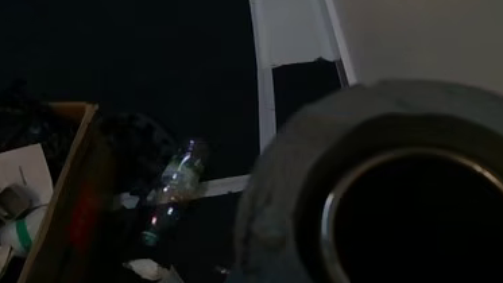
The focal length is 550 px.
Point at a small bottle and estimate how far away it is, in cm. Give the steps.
Position in the image: (180, 178)
Edge pixels: (149, 244), (201, 140)
Apparent size = sqrt((201 - 149)^2 + (244 - 140)^2) = 116 px
Real size ≈ 19.7 cm
Distance = focal length * real size / apparent size = 550 * 19.7 / 116 = 93.4 cm
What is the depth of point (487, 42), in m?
0.415
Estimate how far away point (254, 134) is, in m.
1.047
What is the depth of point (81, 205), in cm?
84.9
